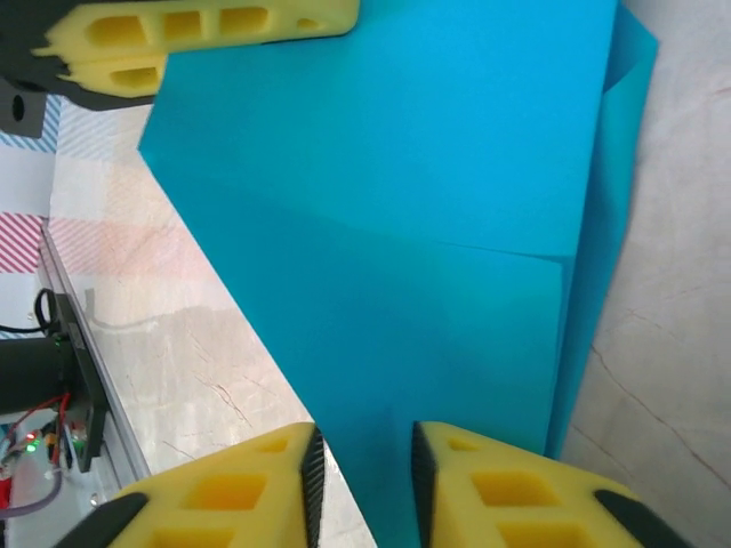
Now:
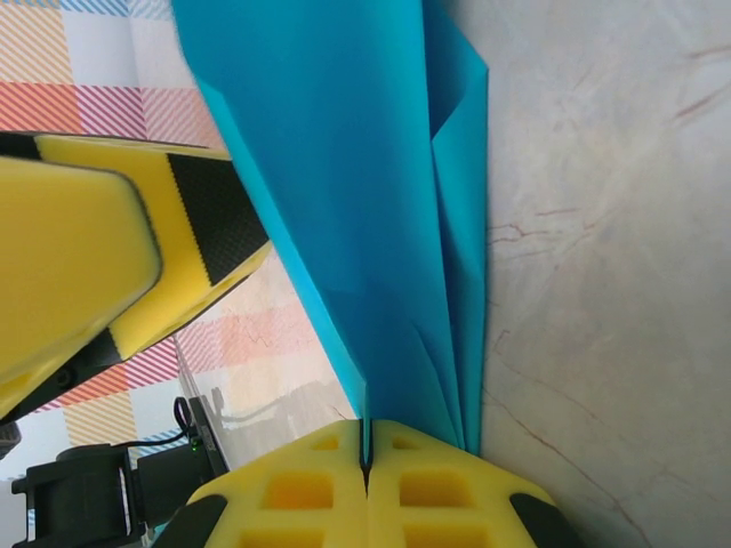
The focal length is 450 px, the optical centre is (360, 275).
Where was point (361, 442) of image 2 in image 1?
on the gripper
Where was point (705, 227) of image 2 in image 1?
[710, 162]
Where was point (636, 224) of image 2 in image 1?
[665, 156]
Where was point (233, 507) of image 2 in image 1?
on the gripper
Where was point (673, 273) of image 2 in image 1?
[679, 189]
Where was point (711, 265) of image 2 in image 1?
[705, 185]
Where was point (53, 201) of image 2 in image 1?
out of view
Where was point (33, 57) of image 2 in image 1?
out of view
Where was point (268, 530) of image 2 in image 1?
on the gripper
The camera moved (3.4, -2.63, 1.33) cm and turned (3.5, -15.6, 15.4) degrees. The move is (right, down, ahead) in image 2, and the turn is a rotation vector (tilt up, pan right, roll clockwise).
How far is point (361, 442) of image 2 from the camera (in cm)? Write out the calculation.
Match in image 1: it moves with the camera, so can't triangulate
Depth: about 7.9 cm
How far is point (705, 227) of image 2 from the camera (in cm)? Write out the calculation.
Match in image 1: (710, 162)
Lens distortion: small
Without the rotation = (710, 162) rotated by (-3.5, 15.6, -15.4) degrees = (894, 29)
Parallax in y = 29 - 227 = -198 px
Pixels from centre = 29 - 275 = -246 px
Depth = (focal length * move down - pixels from centre * move ahead) / parallax = (450 * (-2.63) - (-246) * 1.33) / (-198) = (-1183.5 - (-327.18)) / (-198) = -856.32 / (-198) = 4.3 cm
